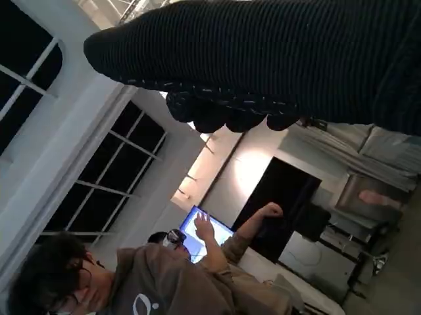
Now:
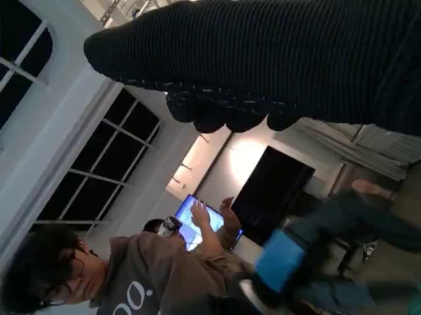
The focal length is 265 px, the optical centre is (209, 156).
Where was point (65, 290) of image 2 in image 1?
[71, 301]
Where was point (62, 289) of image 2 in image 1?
[68, 299]
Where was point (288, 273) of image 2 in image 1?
moved
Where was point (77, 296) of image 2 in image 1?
[83, 307]
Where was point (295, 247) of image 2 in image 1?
moved
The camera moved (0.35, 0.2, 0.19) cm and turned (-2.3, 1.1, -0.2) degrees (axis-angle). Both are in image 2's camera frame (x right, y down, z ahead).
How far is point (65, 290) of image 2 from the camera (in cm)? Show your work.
Same point in image 1: (71, 301)
Lens distortion: small
Without the rotation = (71, 301) rotated by (2.3, -1.1, 0.2) degrees = (67, 288)
Parallax in x = 67 − 65 = 2 px, too small to triangulate
Depth by eye ≈ 59.0 cm
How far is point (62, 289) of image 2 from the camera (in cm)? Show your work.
Same point in image 1: (68, 299)
Lens distortion: small
Without the rotation = (68, 299) rotated by (2.3, -1.1, 0.2) degrees = (64, 286)
Parallax in y = 286 − 289 = -3 px, too small to triangulate
Depth by eye ≈ 58.5 cm
